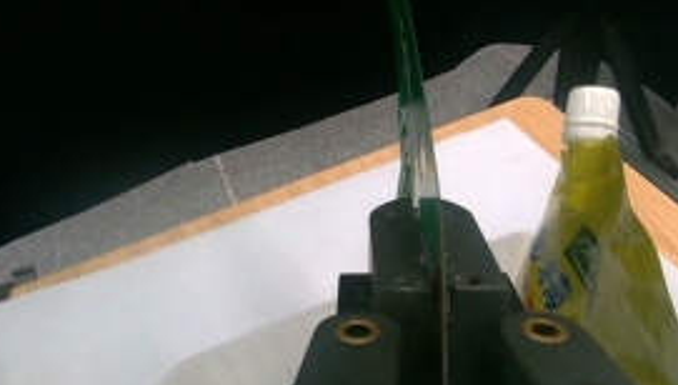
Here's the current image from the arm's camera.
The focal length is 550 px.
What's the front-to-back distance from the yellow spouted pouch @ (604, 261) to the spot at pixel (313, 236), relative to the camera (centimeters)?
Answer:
I'd say 27.6 centimetres.
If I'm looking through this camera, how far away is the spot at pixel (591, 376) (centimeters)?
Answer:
The camera is 6.0 centimetres from the spot at pixel (591, 376).
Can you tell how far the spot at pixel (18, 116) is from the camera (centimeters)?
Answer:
Roughly 111.8 centimetres.
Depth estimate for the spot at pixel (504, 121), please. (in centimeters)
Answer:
52.3 centimetres.
